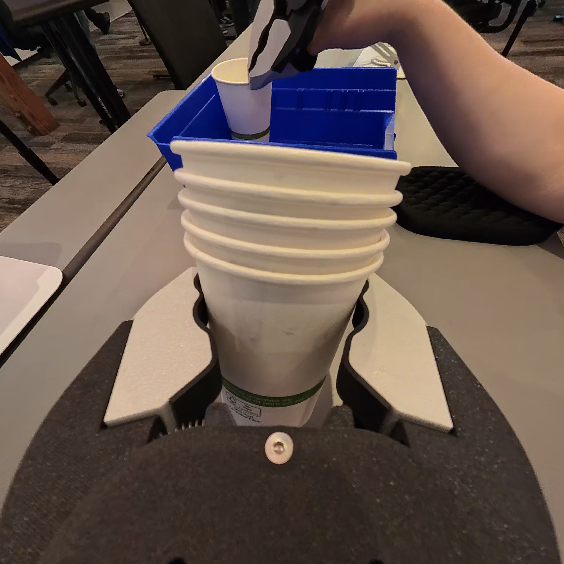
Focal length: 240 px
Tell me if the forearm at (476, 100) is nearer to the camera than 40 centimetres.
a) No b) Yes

b) Yes

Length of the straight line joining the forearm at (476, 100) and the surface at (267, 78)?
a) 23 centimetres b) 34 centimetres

a) 23 centimetres

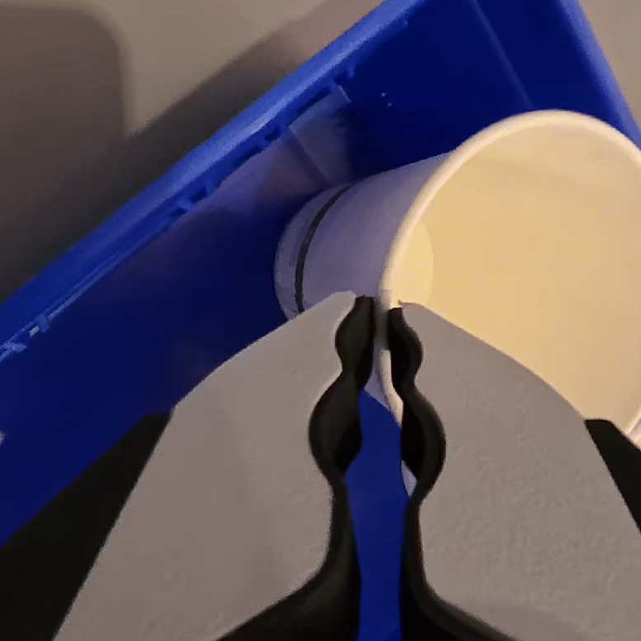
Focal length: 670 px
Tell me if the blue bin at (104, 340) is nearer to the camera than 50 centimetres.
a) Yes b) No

a) Yes

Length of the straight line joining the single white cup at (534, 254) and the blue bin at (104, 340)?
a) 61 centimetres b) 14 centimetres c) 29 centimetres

b) 14 centimetres

